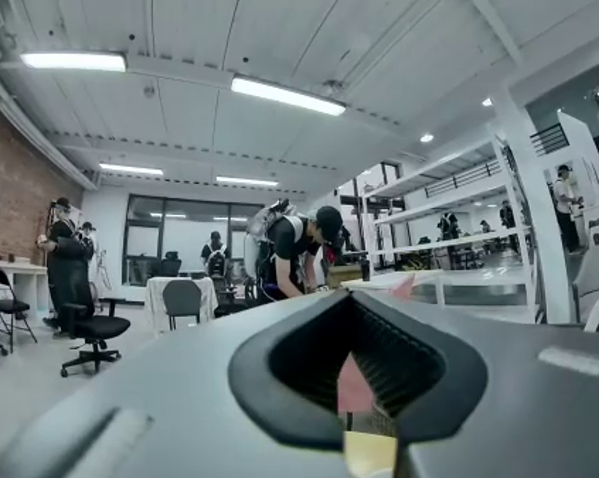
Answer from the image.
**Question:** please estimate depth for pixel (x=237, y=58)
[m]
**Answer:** ~1.57 m

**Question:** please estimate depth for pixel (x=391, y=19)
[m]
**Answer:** ~1.04 m

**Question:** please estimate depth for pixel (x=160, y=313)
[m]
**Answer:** ~2.51 m

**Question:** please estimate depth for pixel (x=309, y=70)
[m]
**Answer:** ~1.73 m

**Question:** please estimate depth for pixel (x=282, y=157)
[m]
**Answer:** ~3.78 m

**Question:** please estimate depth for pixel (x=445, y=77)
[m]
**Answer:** ~1.60 m

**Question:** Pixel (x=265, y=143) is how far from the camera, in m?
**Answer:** ~3.25 m

